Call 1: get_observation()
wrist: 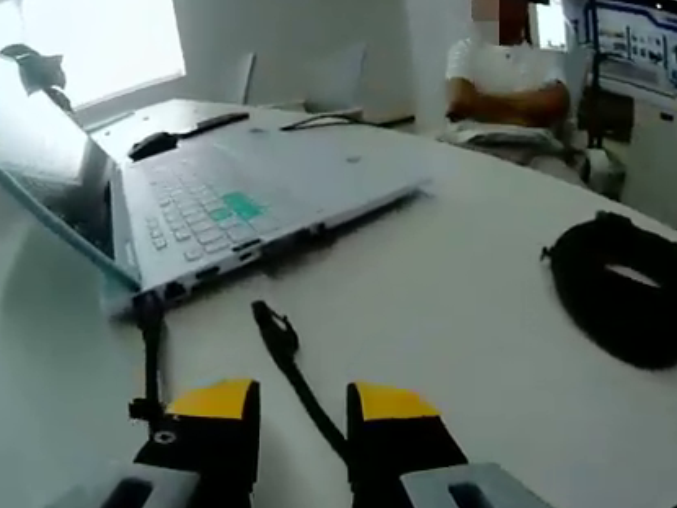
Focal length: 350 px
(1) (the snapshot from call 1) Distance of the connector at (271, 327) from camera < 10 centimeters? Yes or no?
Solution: No
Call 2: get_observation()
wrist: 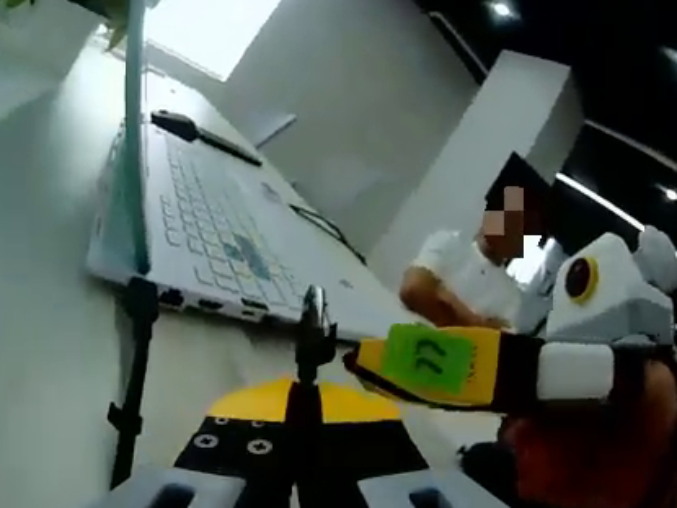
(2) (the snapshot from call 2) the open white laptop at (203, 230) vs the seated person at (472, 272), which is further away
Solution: The seated person
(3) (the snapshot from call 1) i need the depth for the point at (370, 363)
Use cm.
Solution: About 15.4 centimeters
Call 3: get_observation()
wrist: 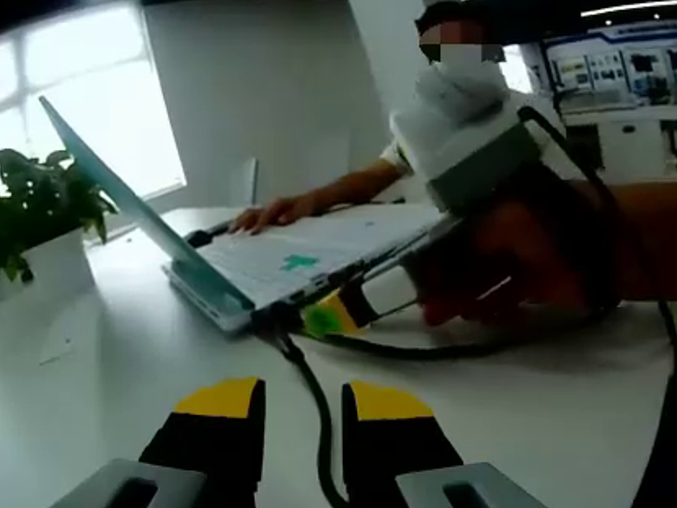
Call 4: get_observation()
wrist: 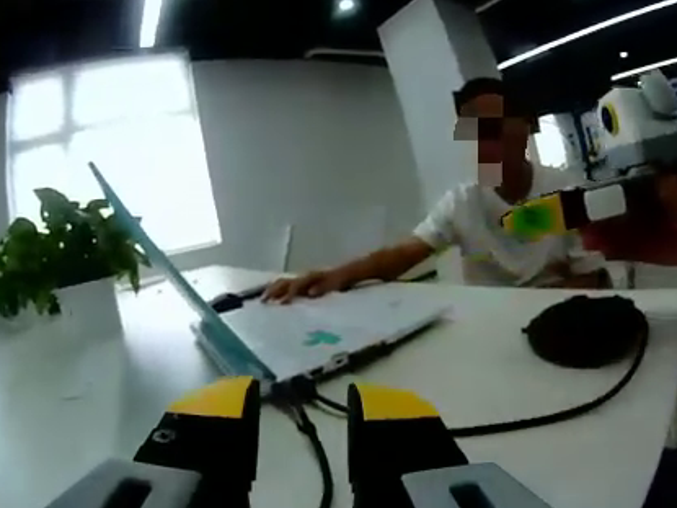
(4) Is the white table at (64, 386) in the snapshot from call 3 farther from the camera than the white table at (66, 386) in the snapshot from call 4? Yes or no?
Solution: No
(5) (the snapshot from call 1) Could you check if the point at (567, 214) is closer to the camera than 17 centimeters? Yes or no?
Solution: No
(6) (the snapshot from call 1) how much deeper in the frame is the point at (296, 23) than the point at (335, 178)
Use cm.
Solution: About 206.9 centimeters
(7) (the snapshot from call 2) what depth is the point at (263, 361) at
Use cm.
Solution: About 19.8 centimeters
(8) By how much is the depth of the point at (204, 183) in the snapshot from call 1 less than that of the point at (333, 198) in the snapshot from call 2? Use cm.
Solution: 135.3 centimeters
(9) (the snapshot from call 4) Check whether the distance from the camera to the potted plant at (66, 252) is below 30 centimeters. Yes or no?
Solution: No
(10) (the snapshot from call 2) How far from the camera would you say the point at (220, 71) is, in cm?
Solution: About 221.7 centimeters
